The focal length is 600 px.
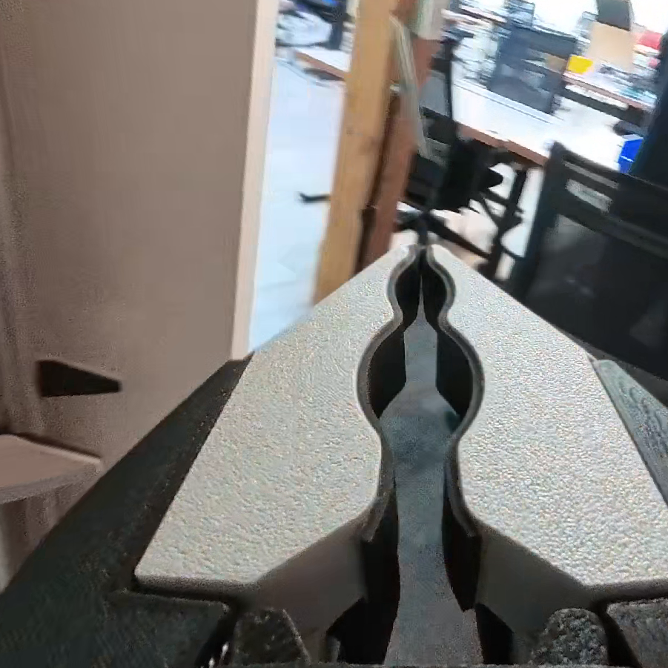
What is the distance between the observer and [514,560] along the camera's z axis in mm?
67

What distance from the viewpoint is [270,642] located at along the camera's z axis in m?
0.062

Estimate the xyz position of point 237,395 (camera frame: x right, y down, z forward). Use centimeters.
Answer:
(-1.3, 0.9, 9.4)

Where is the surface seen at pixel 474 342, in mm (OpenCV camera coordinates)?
(25, 1, 98)

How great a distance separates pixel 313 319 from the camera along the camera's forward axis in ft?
0.355

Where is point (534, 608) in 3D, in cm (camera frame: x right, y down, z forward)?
(2.4, 3.1, 6.8)

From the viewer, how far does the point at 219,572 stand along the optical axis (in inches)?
2.75

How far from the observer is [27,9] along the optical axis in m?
0.199

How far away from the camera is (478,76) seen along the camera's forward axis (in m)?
3.255

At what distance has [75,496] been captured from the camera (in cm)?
26.4

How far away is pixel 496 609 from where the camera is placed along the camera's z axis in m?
0.075

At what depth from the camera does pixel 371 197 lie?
1.863 m
